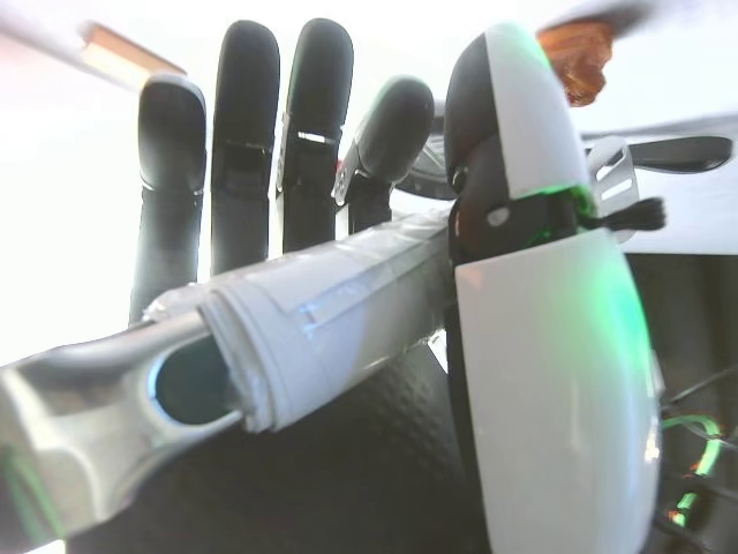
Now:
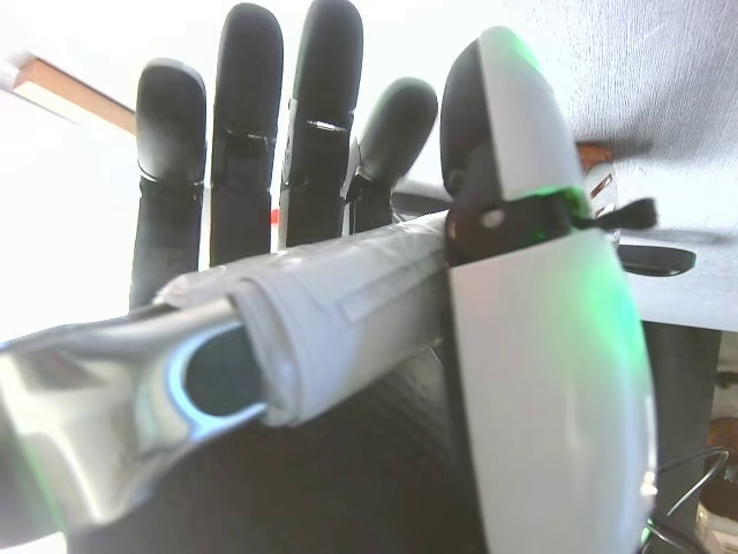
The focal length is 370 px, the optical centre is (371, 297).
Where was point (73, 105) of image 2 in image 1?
[131, 65]
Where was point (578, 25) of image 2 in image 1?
out of view
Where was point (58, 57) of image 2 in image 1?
[116, 21]
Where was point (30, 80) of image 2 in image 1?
[96, 45]
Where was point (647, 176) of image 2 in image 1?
[662, 50]
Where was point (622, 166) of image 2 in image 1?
[633, 43]
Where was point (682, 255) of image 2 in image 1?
[716, 142]
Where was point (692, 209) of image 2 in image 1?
[720, 87]
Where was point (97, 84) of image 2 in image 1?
[149, 44]
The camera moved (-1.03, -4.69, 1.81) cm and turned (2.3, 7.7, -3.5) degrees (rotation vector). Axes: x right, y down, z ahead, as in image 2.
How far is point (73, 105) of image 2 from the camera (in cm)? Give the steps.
Match in image 1: (131, 65)
Lens distortion: too large to triangulate
Estimated depth ≈ 20.4 cm
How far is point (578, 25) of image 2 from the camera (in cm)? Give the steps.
Match in image 1: out of view, so can't triangulate
Estimated depth ≈ 11.0 cm
